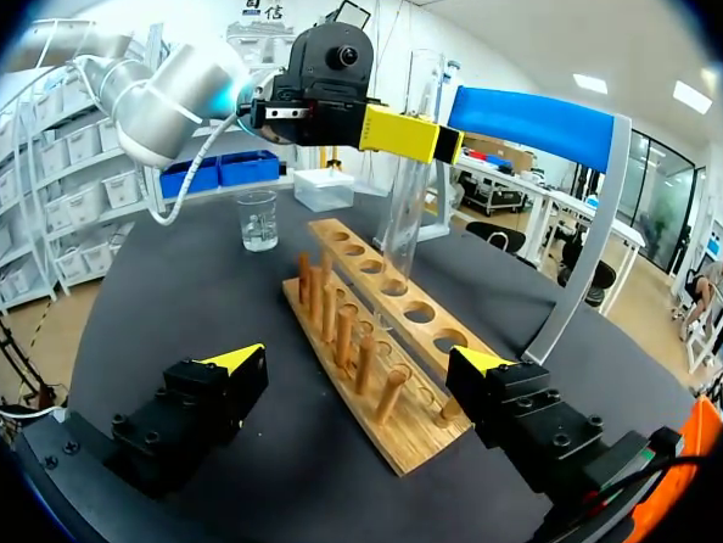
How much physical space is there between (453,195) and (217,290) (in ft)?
9.399

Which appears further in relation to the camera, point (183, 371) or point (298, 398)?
point (298, 398)

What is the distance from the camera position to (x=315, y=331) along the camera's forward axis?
23.5 centimetres

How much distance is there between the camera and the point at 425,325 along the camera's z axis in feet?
0.504

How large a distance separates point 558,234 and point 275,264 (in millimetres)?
3312

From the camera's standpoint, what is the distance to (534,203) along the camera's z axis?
1.409m

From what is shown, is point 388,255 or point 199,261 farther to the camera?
point 199,261

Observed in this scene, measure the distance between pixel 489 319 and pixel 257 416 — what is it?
0.270 meters

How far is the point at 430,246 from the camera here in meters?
0.432

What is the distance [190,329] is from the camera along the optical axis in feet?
0.765

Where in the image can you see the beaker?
[258,218]

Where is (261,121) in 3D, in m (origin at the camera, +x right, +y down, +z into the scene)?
(-0.066, -0.097, 0.138)

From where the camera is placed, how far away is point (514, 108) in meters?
0.211

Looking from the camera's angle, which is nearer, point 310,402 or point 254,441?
point 254,441

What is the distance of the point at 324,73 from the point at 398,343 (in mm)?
254

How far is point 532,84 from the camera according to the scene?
129.32 inches

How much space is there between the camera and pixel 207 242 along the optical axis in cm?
39.5

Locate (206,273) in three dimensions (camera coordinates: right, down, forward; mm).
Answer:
(-223, 5, 321)
